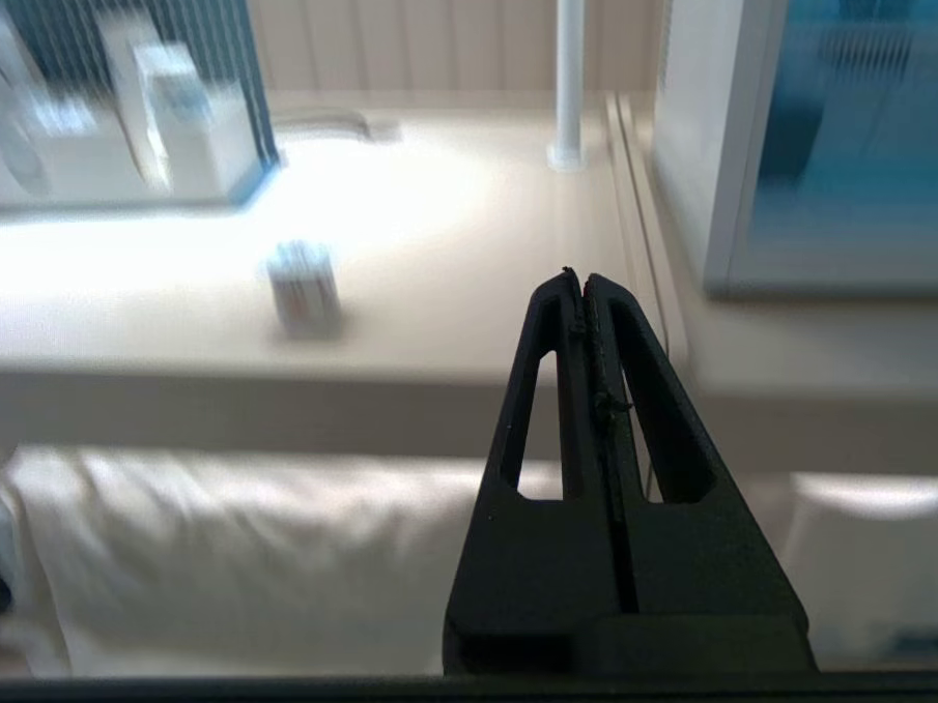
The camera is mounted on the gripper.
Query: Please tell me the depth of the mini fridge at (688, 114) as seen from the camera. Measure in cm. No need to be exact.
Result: 62cm
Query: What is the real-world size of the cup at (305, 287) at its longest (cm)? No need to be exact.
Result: 8cm
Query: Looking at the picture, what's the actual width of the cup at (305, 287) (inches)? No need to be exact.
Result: 2in
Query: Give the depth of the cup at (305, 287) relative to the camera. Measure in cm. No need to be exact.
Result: 54cm
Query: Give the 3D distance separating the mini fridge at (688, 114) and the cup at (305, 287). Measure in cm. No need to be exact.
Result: 38cm
